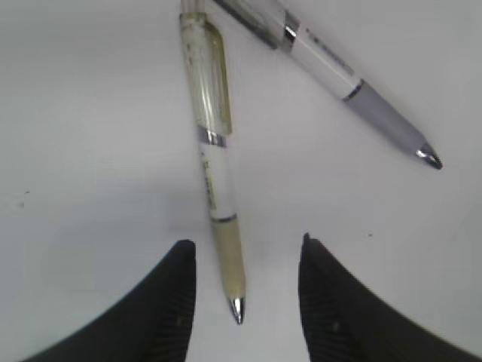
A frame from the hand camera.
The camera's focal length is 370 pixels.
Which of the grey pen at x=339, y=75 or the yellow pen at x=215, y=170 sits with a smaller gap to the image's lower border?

the yellow pen

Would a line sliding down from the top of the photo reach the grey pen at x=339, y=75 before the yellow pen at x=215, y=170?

yes

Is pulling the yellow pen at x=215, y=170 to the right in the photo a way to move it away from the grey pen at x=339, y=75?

no

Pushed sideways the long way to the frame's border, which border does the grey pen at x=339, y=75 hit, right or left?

left

